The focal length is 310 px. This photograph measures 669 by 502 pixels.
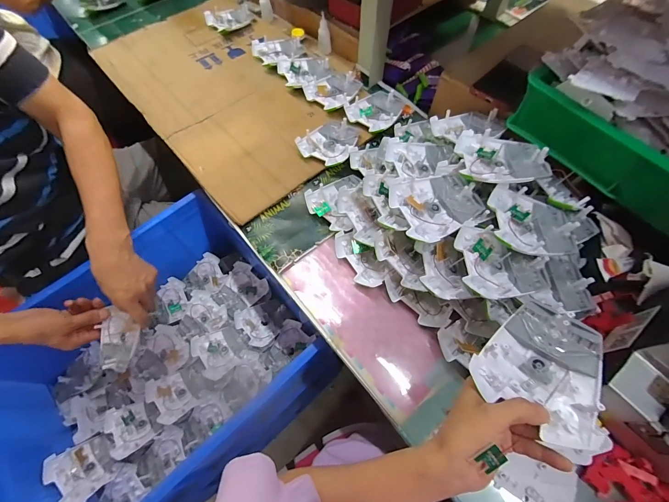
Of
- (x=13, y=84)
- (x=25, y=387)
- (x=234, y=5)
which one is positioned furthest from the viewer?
(x=234, y=5)

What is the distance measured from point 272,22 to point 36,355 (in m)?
0.97

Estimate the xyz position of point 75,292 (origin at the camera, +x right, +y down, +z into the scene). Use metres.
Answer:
(-0.463, 0.073, 0.555)

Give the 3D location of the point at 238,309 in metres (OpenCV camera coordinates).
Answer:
(-0.211, 0.130, 0.685)

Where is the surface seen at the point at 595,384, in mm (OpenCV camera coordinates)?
(222, 114, 264)

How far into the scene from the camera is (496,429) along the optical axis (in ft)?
0.80

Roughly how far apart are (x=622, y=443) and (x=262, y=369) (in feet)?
1.77

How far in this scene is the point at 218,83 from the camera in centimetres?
68.4

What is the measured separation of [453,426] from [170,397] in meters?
0.57

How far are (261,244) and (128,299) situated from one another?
9.36 inches

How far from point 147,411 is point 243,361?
0.21 metres

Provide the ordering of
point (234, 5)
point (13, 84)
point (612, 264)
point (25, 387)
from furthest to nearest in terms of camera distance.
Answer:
point (234, 5), point (25, 387), point (13, 84), point (612, 264)

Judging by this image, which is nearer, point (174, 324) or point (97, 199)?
point (97, 199)

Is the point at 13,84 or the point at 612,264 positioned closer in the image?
the point at 612,264

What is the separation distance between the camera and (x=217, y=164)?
575 mm

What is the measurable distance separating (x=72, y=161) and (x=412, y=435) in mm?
652

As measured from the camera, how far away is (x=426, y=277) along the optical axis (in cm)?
38.8

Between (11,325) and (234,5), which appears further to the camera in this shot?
(234,5)

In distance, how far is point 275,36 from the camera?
29.16 inches

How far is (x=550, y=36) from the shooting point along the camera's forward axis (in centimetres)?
55.2

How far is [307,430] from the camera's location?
104.0 cm

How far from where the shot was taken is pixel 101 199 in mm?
513

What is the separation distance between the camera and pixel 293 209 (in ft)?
1.74
